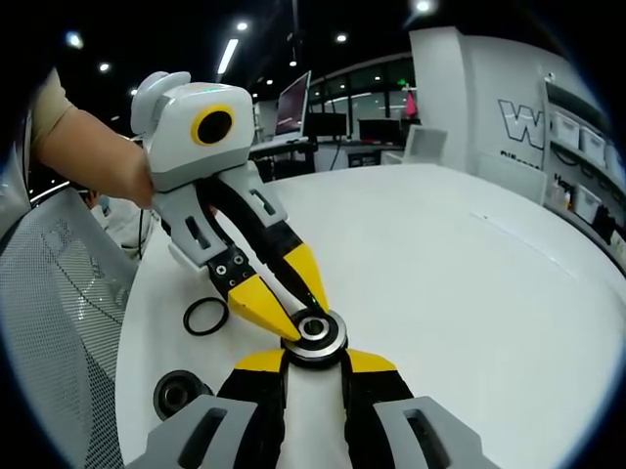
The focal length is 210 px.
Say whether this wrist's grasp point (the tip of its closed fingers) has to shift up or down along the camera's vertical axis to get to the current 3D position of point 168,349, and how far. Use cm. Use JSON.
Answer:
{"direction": "down", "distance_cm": 1.9}

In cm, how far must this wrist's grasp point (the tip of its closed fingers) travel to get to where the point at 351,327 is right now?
3.1

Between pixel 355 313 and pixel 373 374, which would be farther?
pixel 355 313

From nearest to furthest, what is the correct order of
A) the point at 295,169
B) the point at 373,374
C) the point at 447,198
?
1. the point at 373,374
2. the point at 447,198
3. the point at 295,169

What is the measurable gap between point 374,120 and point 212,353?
322.8 cm

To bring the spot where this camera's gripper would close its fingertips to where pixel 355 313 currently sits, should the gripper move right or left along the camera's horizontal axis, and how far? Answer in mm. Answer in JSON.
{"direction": "right", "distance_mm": 28}

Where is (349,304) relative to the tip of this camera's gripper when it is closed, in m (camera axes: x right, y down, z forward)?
(0.024, -0.016, 0.040)

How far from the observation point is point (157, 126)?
6.5 centimetres

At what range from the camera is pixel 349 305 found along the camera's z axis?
16.5cm

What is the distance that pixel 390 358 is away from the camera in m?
0.120

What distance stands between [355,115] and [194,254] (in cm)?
395.1

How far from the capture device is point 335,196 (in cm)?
40.4

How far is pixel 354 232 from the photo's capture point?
27.3cm

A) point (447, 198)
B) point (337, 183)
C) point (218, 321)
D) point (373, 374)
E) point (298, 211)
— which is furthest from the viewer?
point (337, 183)

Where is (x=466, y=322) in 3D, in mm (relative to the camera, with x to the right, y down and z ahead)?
(126, 61, 132)

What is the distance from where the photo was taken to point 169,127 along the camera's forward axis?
0.067 m

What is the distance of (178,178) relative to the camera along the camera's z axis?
94 millimetres

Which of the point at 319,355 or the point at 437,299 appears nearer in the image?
the point at 319,355

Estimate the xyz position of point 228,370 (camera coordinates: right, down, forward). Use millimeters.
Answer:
(-59, 83, 115)

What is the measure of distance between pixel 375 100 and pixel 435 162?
208.2 cm

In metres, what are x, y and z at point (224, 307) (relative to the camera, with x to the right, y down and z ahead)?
(-0.079, 0.050, 0.163)

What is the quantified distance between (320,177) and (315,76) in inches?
157.13

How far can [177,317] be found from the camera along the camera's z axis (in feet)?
0.504

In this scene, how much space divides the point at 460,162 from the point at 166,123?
2.295 metres

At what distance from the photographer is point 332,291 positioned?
180mm

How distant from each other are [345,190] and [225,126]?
15.08 inches

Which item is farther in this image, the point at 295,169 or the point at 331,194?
the point at 295,169
